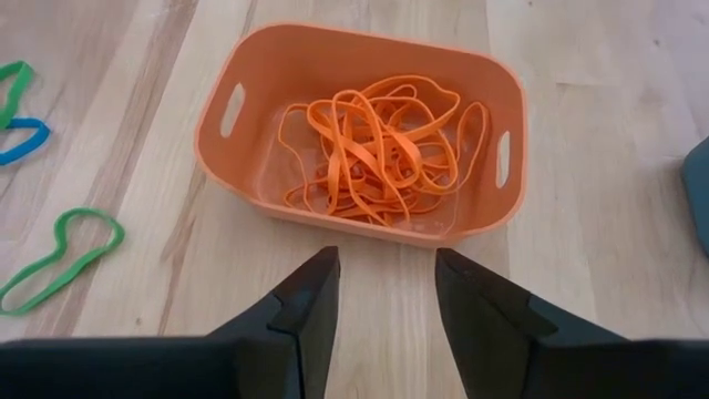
Input: How far is it from the fingertips to the orange basket at (294,62)?
Output: around 15.5 centimetres
Input: What forward distance along the gripper's axis separates the fingertips from the dark teal basket at (692,182)?
Output: around 11.2 centimetres
Input: What is the lateral distance, with direction, from the gripper tips to the dark teal basket at (692,182)?
Output: right: 19.4 centimetres
